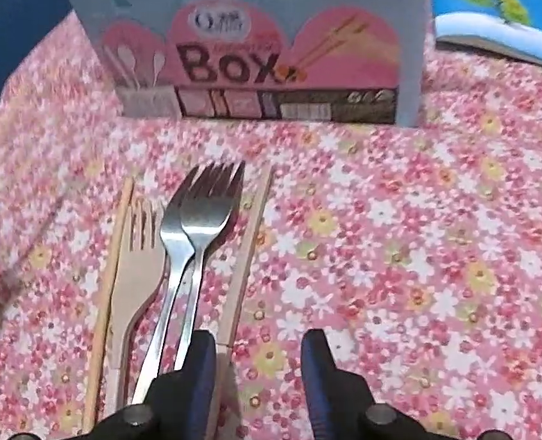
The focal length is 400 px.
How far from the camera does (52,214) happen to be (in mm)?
201

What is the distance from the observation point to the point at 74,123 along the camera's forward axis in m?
0.25

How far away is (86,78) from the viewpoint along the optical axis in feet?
0.95

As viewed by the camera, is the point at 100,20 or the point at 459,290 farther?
the point at 100,20

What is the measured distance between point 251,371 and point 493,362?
0.298ft

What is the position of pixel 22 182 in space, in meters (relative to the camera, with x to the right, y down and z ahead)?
(-0.163, -0.027, 0.223)

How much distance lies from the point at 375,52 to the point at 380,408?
5.89 inches

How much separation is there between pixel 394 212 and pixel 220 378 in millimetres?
98

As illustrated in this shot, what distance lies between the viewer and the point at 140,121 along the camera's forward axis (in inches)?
9.13

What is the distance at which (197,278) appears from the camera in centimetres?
16.0

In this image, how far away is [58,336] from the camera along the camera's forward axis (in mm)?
157

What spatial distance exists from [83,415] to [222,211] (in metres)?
0.11

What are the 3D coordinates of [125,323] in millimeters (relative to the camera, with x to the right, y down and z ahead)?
(-61, 43, 152)

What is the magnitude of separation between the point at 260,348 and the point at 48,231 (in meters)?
0.14

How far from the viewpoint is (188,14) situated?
164 mm

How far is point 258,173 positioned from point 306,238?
0.04m

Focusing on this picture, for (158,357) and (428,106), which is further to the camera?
(428,106)

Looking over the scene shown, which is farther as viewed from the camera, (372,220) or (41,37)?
(41,37)

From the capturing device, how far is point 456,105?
0.21m

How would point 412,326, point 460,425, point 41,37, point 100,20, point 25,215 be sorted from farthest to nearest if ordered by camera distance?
point 41,37
point 25,215
point 100,20
point 412,326
point 460,425

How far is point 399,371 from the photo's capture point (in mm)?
127

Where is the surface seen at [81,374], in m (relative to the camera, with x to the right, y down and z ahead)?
(-0.081, 0.066, 0.145)

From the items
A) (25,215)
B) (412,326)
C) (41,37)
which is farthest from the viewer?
(41,37)
